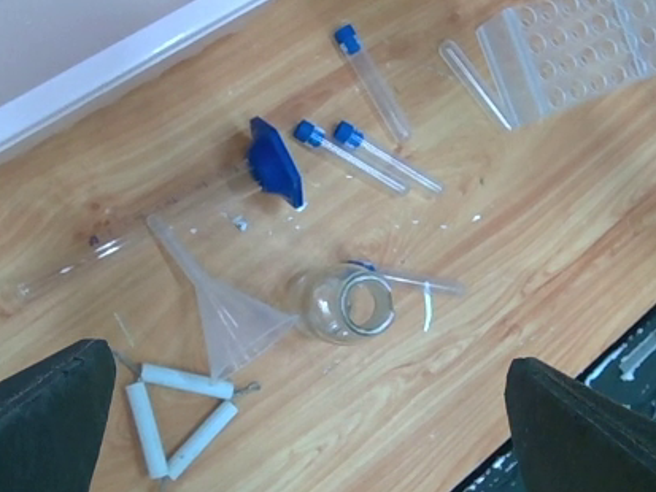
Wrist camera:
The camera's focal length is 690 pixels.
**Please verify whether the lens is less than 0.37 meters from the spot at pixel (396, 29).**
no

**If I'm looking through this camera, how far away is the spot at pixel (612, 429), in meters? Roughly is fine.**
0.10 meters

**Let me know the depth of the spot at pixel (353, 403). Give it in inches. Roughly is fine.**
17 inches

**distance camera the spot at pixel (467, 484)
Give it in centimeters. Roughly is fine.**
46 centimeters

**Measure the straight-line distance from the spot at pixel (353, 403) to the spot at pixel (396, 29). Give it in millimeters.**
251 millimeters

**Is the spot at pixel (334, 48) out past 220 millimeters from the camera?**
yes

